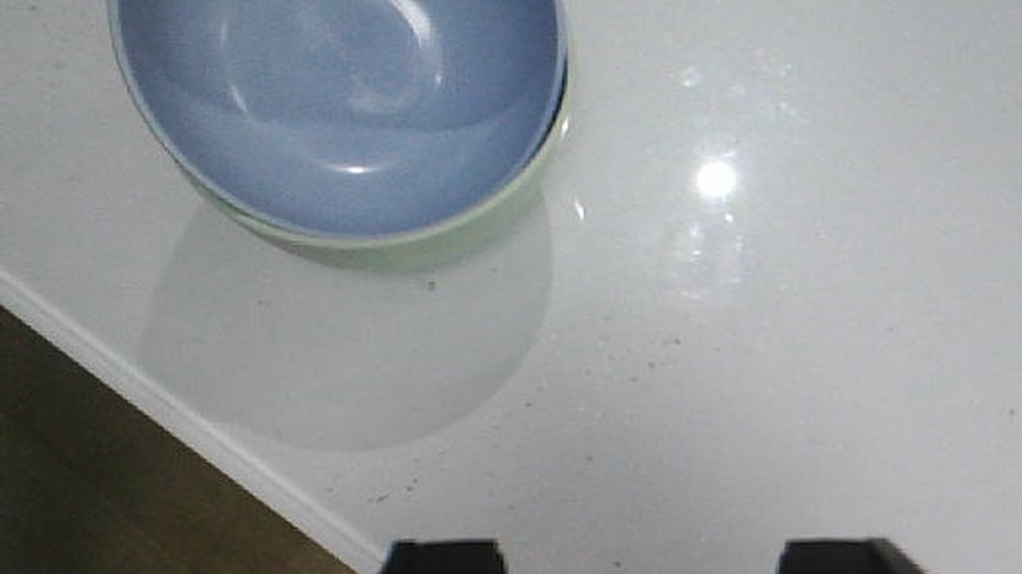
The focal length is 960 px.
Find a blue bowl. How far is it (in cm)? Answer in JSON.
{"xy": [345, 67], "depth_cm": 35.2}
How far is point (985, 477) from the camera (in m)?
0.329
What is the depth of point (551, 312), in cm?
34.7
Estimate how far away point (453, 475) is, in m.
0.324
